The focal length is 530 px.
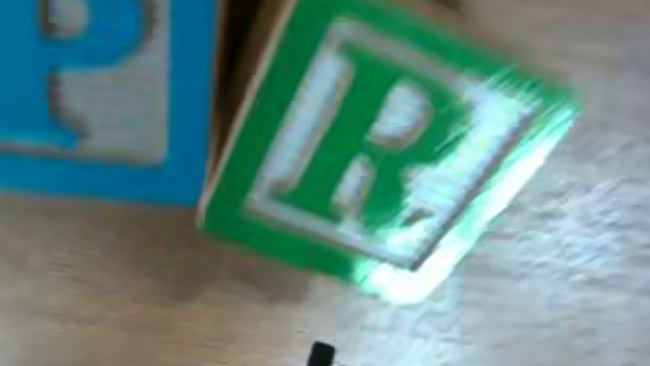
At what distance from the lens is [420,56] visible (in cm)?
5.1

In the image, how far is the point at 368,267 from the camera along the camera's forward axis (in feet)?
0.209

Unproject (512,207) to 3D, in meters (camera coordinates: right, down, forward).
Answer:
(0.033, 0.004, 0.099)

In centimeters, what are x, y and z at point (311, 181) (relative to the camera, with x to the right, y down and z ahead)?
(-0.2, 0.0, 5.7)

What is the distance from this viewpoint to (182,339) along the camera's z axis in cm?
10.8

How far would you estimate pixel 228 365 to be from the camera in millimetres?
113

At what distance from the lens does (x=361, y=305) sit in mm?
108

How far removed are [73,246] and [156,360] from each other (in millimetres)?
34

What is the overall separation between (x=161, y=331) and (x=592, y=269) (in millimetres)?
87

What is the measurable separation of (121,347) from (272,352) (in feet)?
0.108

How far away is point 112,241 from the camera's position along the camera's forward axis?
0.093 meters

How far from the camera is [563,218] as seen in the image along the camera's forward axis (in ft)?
0.332

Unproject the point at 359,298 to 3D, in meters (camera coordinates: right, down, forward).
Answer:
(0.007, 0.023, 0.107)

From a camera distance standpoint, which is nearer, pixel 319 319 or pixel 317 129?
pixel 317 129

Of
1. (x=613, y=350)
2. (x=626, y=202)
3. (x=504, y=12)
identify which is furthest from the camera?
(x=613, y=350)

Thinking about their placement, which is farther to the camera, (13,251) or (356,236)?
(13,251)

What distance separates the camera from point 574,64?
0.086 m

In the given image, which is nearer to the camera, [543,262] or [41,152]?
[41,152]

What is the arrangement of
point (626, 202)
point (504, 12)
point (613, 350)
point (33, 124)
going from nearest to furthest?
1. point (33, 124)
2. point (504, 12)
3. point (626, 202)
4. point (613, 350)

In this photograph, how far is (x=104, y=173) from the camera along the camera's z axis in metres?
0.053

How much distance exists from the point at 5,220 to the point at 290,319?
0.191 ft

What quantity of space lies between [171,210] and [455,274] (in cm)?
5.6

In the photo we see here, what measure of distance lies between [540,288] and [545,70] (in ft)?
0.150
